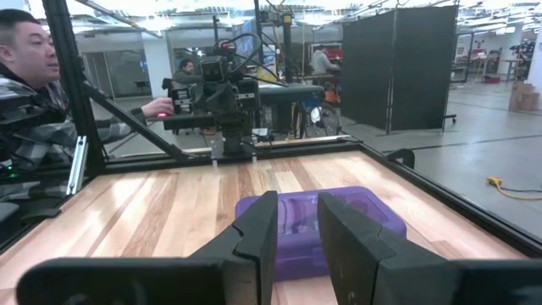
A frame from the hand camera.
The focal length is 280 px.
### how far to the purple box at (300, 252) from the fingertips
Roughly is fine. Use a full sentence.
The distance from the fingertips to the purple box at (300, 252) is 0.24 metres.

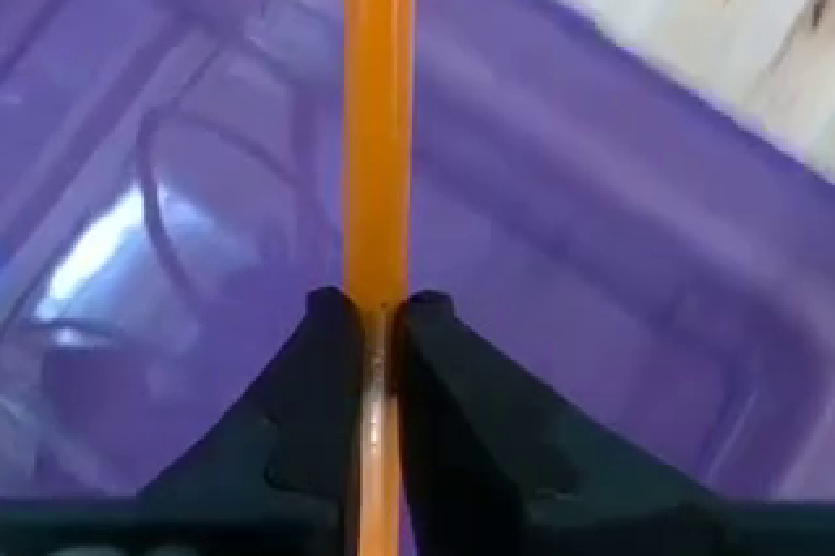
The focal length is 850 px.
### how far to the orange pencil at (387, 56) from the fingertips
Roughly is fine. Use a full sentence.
The distance from the fingertips to the orange pencil at (387, 56) is 0.04 metres.

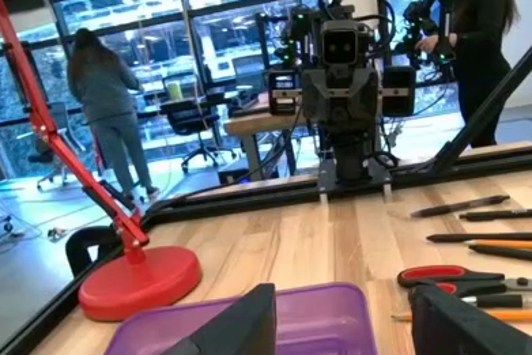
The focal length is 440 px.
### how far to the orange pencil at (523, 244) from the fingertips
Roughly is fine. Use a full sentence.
The distance from the fingertips to the orange pencil at (523, 244) is 0.44 metres.

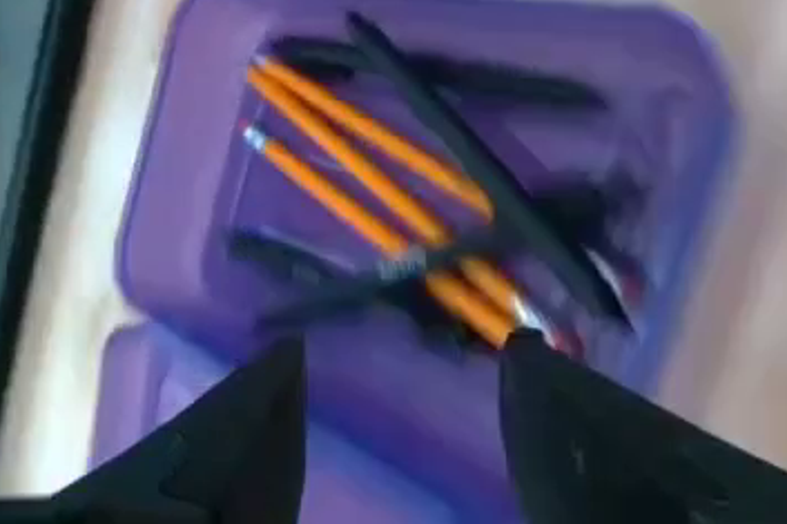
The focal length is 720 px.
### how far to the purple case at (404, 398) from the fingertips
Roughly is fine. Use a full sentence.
The distance from the fingertips to the purple case at (404, 398) is 0.14 metres.

